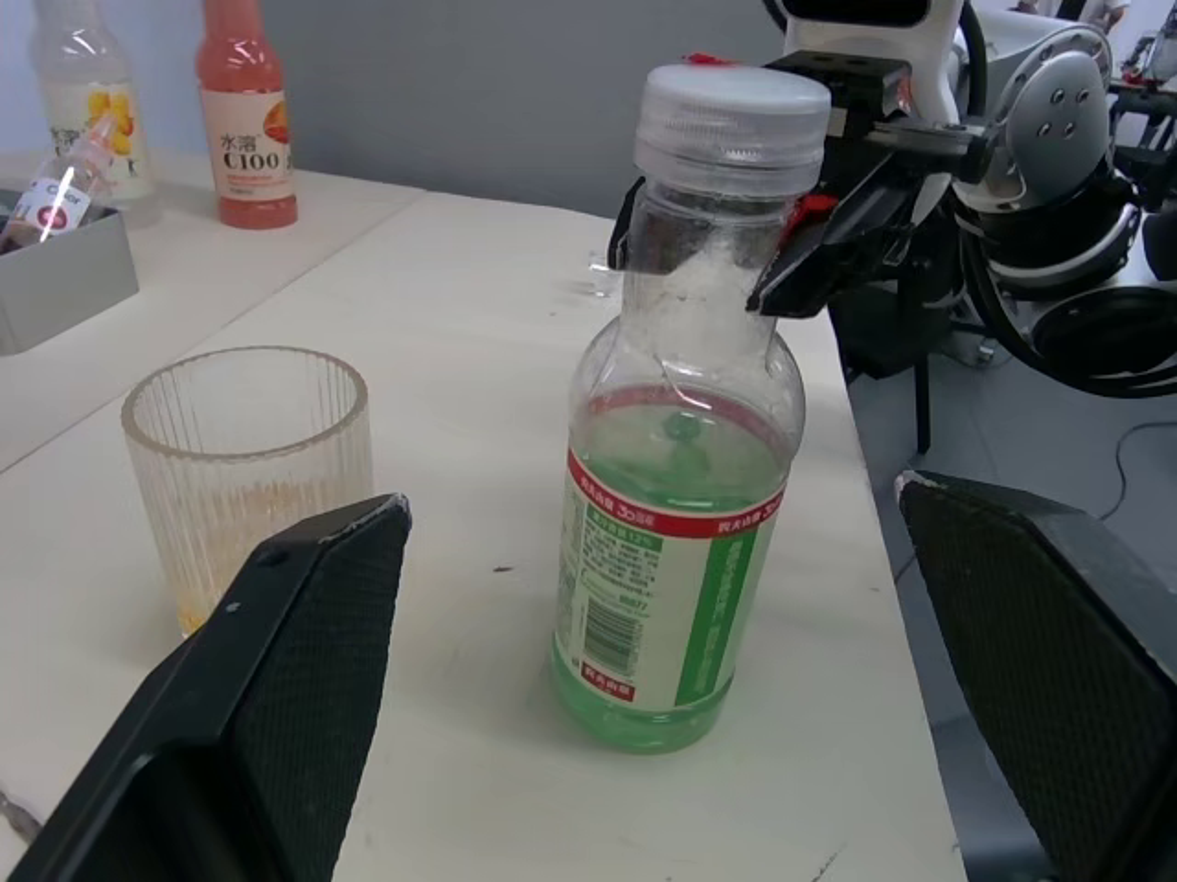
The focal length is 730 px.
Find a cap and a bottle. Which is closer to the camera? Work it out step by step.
Cap: at (721, 129), depth ~ 14.5 cm
Bottle: at (688, 395), depth ~ 17.9 cm
Compare the depths: 14.5 < 17.9
Answer: cap
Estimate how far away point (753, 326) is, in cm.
17.3
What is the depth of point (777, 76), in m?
0.160
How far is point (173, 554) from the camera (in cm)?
21.1
